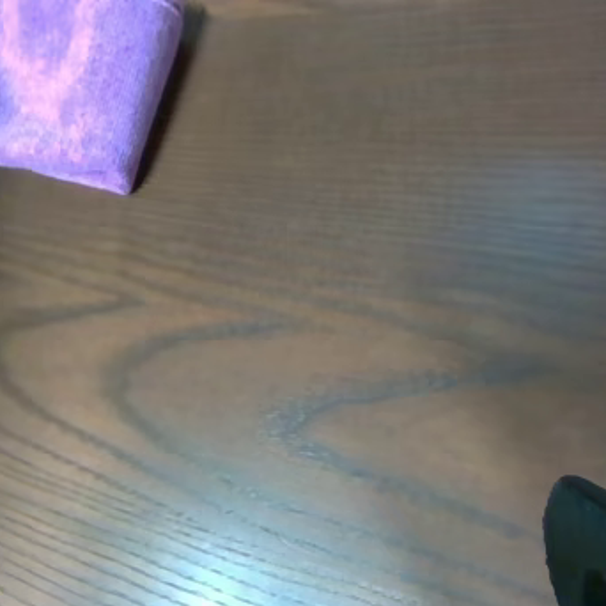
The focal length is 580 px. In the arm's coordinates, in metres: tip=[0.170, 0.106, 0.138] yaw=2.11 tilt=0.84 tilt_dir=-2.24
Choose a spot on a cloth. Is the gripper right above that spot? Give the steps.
Cloth: at (59, 62)
Spot straight below the gripper: (393, 523)
Gap right in the image ~ -0.163 m
Gap up in the image ~ 0.246 m
Image right, in the arm's axes = (cos(yaw), sin(yaw)) = (cos(2.11), sin(2.11)) = (-0.513, 0.858)
Image up, in the arm's axes = (-sin(yaw), cos(yaw)) = (-0.858, -0.513)
Move = gap right * image right + gap up * image up = -0.163 * (-0.513, 0.858) + 0.246 * (-0.858, -0.513) = (-0.127, -0.266) m
New position = tip + move = (0.170, 0.106) + (-0.127, -0.266) = (0.043, -0.160) m
Length of the move = sqrt((-0.127)**2 + (-0.266)**2) = 0.295 m
Lined up (within 0.02 m)? 0.295 >= 0.02, so no
